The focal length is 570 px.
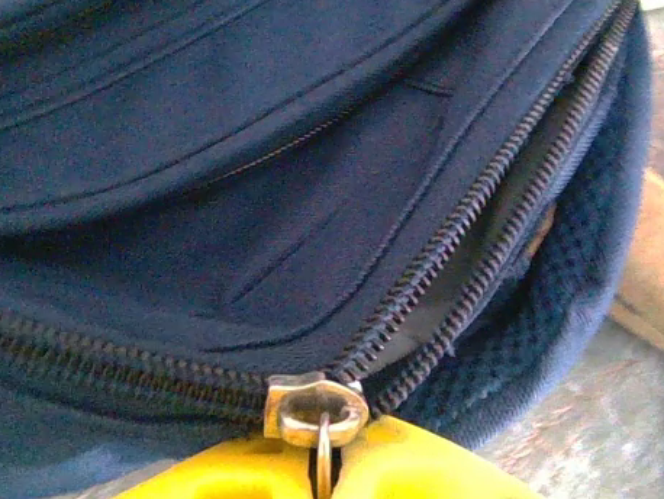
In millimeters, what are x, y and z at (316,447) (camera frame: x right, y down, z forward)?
(-2, 26, 75)

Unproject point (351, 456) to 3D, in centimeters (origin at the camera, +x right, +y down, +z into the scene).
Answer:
(0.3, 2.7, 7.5)

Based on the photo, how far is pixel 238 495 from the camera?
7.3 centimetres

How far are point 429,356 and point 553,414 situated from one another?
0.535 feet

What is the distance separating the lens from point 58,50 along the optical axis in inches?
5.29

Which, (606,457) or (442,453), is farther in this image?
(606,457)

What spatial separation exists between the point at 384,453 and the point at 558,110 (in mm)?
73

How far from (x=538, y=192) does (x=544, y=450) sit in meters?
0.15

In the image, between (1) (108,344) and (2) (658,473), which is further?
(2) (658,473)

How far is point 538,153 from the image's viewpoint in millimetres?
106

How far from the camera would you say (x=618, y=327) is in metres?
0.25

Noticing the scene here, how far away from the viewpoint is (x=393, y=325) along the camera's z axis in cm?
9.0

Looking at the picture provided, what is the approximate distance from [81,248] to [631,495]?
0.22 m

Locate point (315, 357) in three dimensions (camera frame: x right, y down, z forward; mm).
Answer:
(-2, 16, 84)

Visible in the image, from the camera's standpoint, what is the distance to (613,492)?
0.737 feet

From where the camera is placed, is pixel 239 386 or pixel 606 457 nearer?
pixel 239 386

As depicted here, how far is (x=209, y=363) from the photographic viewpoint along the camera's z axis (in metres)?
0.08

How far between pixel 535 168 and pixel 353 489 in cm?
6.7

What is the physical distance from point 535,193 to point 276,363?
5.5 centimetres

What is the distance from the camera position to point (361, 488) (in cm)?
6.9

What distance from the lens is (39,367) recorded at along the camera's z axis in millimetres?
88
